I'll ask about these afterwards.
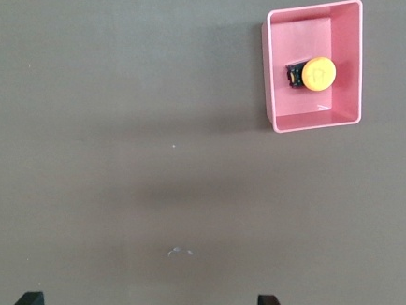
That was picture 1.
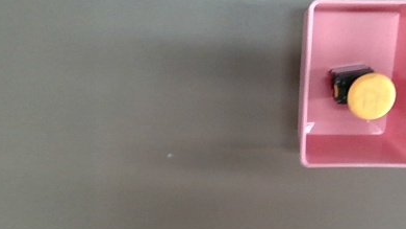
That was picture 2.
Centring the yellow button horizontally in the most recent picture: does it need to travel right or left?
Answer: left
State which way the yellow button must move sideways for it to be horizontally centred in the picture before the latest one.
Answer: left
